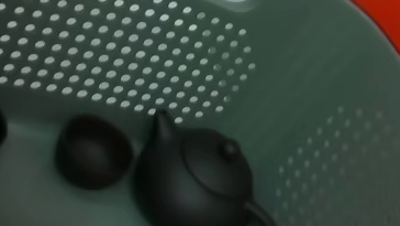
Input: What's the depth to the small dark cup at (91, 151)?
Output: 0.413 metres
Input: How far should the jaws open to grab the small dark cup at (91, 151)?
Output: 0.047 metres
